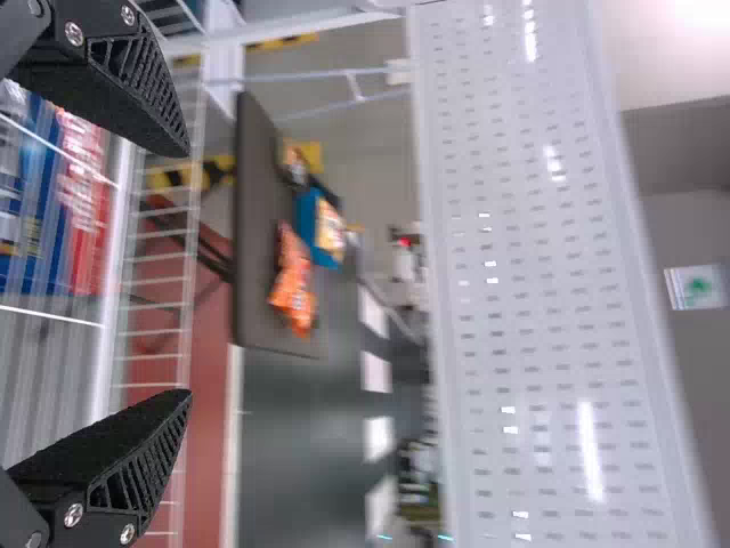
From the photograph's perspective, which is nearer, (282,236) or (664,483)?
(664,483)

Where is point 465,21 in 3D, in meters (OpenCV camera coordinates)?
(0.102, -0.268, 0.476)

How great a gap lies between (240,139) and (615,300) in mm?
1165

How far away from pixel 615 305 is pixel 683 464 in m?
0.128

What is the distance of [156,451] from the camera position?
0.131 m

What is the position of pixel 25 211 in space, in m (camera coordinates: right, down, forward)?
(-0.340, -0.059, 0.440)

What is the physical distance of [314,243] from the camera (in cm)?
161.5

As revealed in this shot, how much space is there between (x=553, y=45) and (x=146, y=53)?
1.467 ft

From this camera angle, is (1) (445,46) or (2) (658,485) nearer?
(2) (658,485)

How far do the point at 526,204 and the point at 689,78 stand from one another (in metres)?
1.703

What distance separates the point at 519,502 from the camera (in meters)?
0.353

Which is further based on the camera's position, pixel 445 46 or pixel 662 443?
pixel 445 46

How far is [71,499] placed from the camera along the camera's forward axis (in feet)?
0.323

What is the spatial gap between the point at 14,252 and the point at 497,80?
50.7 cm

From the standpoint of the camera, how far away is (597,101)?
1.403ft

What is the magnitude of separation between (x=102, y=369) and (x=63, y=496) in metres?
0.420

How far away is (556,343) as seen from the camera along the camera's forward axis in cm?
37.9

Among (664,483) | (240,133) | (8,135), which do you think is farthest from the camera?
(240,133)

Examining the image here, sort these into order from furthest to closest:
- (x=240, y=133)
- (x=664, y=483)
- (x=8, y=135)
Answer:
1. (x=240, y=133)
2. (x=8, y=135)
3. (x=664, y=483)

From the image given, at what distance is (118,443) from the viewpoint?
0.122 metres

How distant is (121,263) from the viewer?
0.526m

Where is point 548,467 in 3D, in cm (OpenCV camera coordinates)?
(14.2, 15.6, 35.5)

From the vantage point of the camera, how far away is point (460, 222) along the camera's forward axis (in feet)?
1.387
